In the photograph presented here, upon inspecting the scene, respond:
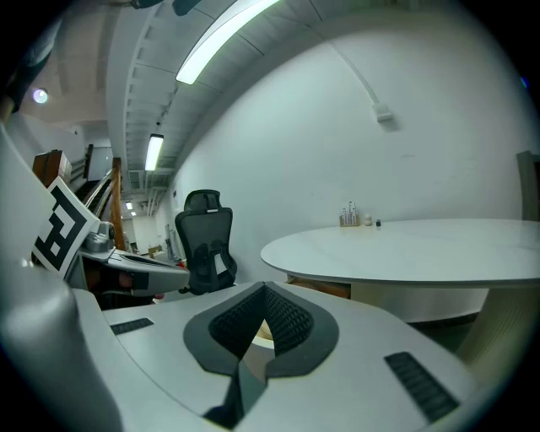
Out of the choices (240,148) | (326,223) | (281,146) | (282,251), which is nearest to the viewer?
(282,251)

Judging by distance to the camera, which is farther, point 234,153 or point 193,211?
point 234,153

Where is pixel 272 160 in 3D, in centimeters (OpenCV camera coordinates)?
(2.0, -43.5, 91.9)

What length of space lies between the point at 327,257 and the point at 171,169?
3.558 metres

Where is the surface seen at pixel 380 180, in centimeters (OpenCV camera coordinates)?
(57.5, -19.6, 52.0)

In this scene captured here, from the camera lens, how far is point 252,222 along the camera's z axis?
3.675 ft

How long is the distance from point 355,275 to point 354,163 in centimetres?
64.0

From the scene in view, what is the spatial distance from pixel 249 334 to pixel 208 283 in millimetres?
1008

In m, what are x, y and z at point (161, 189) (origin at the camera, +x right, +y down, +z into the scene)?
(-3.026, -0.805, 2.916)

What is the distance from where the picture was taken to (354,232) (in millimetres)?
505

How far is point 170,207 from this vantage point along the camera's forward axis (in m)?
2.833

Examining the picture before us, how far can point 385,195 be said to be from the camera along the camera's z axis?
516 mm

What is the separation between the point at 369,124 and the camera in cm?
49.8

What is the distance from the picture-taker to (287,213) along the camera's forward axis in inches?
35.11

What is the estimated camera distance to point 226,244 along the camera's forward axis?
3.624 ft

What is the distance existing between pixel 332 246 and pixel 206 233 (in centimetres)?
86.9

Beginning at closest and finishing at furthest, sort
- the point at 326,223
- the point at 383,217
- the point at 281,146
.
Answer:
the point at 383,217 → the point at 326,223 → the point at 281,146

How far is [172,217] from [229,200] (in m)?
2.434

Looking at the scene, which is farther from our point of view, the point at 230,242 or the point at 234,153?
the point at 230,242

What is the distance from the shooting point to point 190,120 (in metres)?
1.544

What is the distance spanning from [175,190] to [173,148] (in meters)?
0.888

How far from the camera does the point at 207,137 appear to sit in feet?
4.879

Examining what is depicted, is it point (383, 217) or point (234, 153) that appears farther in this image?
point (234, 153)
